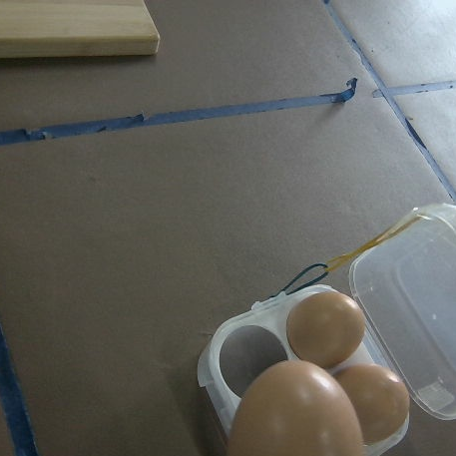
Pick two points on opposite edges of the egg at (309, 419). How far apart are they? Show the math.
Physical span ~ 4.0 cm
Edges: (233, 419), (356, 419)
Span in the image = 356 - 233 = 123 px
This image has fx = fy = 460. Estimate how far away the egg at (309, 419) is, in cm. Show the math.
Depth = focal length * physical span / span in the image = 460 * 4.0 / 123 = 15.0 cm
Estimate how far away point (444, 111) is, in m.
0.52
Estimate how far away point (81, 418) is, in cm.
24.1
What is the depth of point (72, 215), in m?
0.29
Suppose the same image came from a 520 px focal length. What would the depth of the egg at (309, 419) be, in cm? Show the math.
Depth = focal length * physical span / span in the image = 520 * 4.0 / 123 = 16.9 cm
